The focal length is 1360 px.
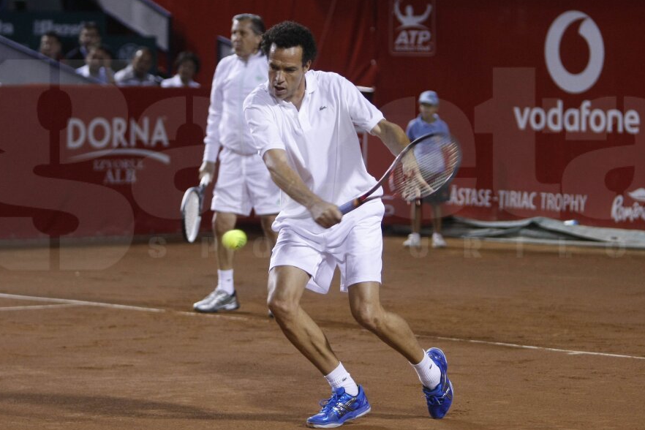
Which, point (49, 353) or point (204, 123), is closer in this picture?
point (49, 353)

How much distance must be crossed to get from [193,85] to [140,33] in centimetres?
364

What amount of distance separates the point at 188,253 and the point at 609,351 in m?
7.36

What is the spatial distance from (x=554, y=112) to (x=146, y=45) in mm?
6245

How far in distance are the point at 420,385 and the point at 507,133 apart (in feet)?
30.6

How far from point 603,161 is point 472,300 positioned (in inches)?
198

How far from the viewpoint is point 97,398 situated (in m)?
7.49

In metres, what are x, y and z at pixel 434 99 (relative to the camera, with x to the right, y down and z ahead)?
(1.30, -1.34, 15.77)

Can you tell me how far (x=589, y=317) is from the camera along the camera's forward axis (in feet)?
34.5

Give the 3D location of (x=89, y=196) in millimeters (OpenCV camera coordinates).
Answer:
(-2768, -222, 16151)

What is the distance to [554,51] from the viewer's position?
53.6ft

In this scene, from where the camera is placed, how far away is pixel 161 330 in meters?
10.00

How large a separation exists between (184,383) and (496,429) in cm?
211

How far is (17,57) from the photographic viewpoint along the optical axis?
17113mm

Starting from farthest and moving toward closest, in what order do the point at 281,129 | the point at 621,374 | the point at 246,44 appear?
the point at 246,44
the point at 621,374
the point at 281,129

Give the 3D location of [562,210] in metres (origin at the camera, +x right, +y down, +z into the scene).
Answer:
(2.90, -0.05, 16.36)

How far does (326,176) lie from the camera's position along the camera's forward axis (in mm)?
6724

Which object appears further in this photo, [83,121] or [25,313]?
[83,121]

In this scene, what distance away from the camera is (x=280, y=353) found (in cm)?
890

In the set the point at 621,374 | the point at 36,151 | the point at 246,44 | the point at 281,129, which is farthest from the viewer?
the point at 36,151

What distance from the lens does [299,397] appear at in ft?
24.5

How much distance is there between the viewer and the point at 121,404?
24.1ft
